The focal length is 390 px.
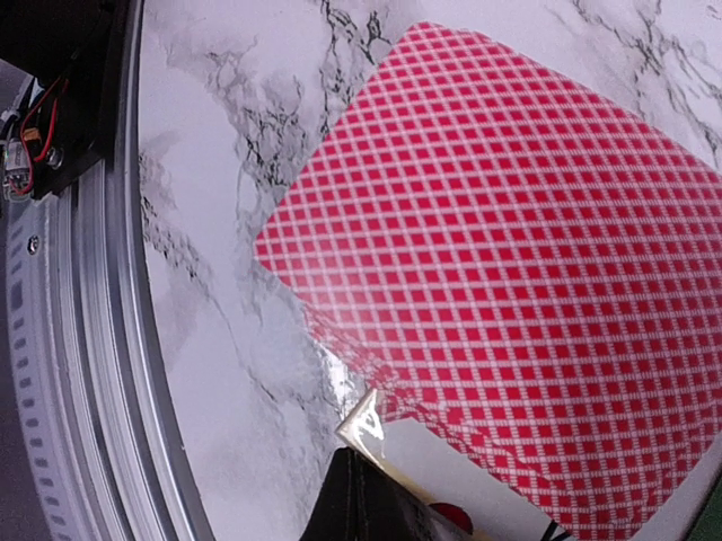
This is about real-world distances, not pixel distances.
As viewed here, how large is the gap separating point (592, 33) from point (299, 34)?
0.102 meters

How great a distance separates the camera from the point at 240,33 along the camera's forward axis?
0.441ft

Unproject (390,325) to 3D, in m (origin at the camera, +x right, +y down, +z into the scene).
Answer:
(0.006, 0.009, 0.062)

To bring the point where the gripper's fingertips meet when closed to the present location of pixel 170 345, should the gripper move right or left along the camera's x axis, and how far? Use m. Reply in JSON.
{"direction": "left", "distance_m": 0.062}

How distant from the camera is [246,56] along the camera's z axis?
0.131m

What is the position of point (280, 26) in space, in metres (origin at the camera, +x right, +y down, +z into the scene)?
(-0.028, -0.093, 0.128)

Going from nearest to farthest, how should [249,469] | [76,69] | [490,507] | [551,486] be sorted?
[551,486] < [490,507] < [249,469] < [76,69]

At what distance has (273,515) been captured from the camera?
0.331 ft

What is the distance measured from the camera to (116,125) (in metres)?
0.151

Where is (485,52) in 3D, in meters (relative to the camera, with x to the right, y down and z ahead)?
(0.025, -0.041, 0.063)

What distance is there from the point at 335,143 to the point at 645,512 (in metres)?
0.087

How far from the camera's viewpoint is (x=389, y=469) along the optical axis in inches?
3.24

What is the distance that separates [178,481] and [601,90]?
18.7 cm

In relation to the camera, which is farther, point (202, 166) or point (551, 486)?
point (202, 166)

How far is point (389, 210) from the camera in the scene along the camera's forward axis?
6.5cm

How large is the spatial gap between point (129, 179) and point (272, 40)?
8.1 centimetres

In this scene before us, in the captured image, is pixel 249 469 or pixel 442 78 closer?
pixel 442 78

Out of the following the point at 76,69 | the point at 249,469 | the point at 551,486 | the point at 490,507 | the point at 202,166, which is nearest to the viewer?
the point at 551,486

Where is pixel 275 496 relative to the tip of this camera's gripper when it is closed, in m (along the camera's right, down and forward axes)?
(-0.024, 0.017, 0.008)

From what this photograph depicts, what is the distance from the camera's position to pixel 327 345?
0.104 meters

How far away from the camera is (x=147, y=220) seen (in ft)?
0.435

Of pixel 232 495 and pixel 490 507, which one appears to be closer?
pixel 490 507

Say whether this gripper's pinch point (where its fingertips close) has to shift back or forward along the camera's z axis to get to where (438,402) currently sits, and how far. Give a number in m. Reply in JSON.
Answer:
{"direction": "back", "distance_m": 0.037}

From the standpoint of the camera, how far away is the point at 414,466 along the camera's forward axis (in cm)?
8.1

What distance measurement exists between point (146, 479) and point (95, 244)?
0.325 ft

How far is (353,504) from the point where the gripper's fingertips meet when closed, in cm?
2.5
